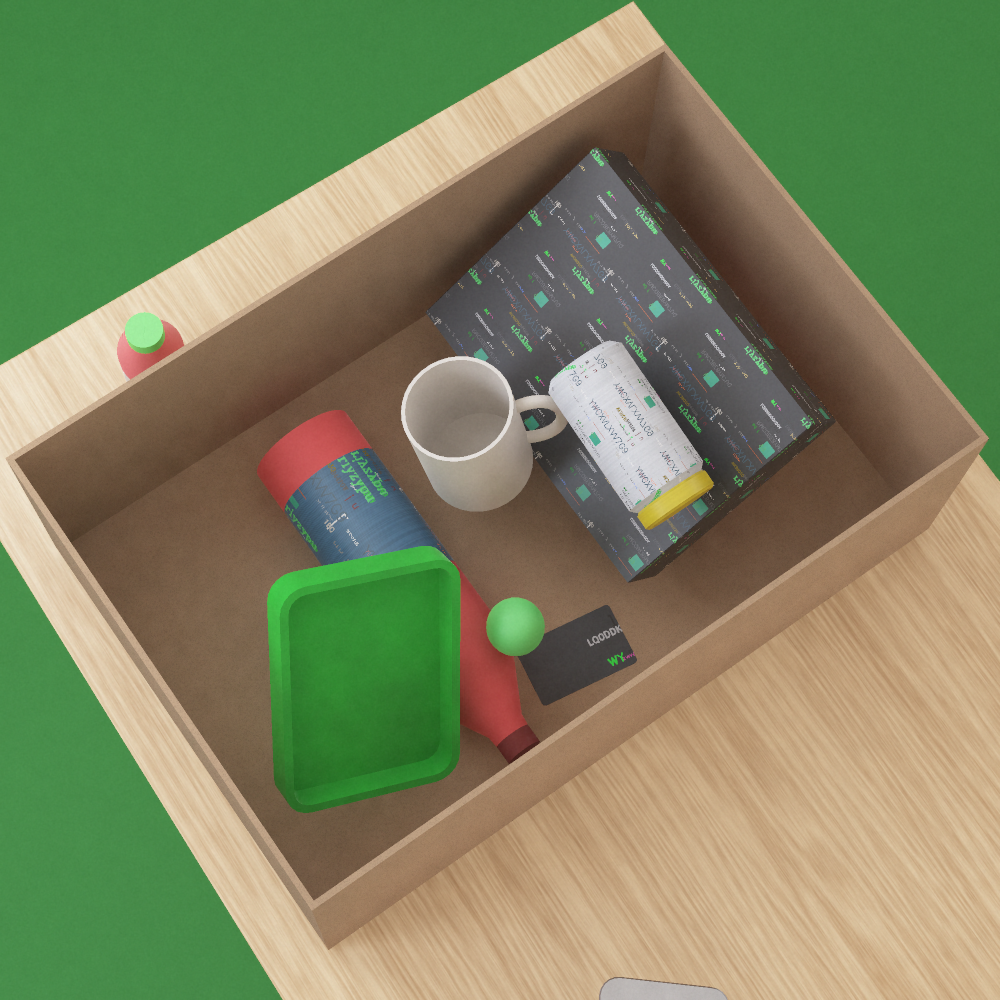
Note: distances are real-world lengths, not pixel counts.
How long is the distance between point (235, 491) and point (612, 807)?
405mm

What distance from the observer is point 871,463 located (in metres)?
1.866

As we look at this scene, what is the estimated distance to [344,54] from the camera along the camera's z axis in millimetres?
3034

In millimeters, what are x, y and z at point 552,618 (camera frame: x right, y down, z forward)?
(43, 97, 1819)

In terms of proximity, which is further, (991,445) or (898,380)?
(991,445)

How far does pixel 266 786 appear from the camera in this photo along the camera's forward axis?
1771 millimetres

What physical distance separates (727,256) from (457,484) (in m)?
0.336

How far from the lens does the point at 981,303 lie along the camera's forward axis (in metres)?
2.938

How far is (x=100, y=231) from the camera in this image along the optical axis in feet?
9.656

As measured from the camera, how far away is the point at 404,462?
1859mm

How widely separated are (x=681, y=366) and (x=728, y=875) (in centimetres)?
40.3

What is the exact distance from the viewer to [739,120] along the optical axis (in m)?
3.015

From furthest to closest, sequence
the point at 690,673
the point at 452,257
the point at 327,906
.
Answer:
the point at 452,257
the point at 690,673
the point at 327,906

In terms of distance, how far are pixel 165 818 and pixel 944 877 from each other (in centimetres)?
120.8

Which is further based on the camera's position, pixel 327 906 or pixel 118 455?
pixel 118 455

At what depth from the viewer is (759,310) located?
188.6 cm

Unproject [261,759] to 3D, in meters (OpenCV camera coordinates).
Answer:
(-0.190, 0.207, 1.778)
